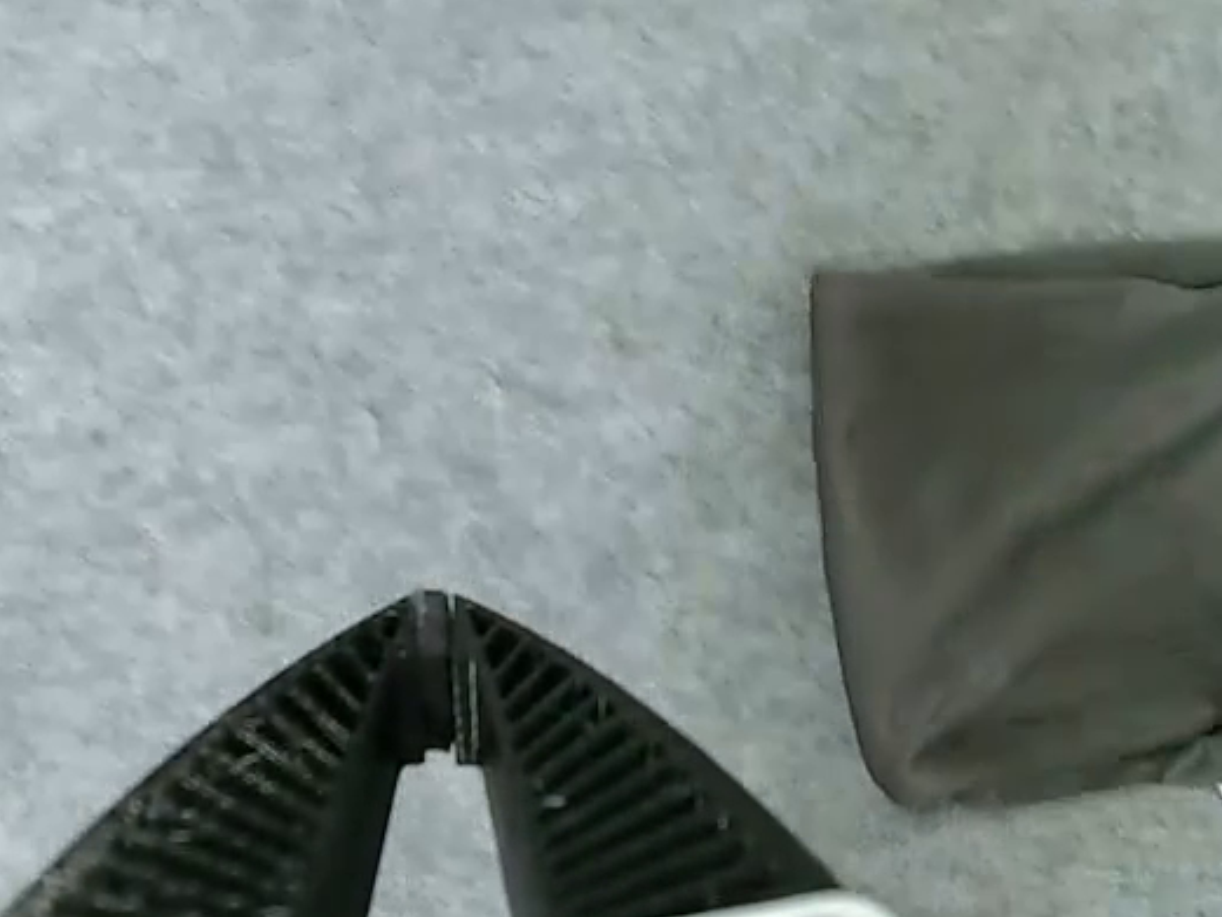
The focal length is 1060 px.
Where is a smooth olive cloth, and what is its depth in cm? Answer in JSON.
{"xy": [1042, 425], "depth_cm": 31.4}
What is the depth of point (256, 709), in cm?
10.7
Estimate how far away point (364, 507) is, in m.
0.31
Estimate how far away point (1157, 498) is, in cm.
31.3
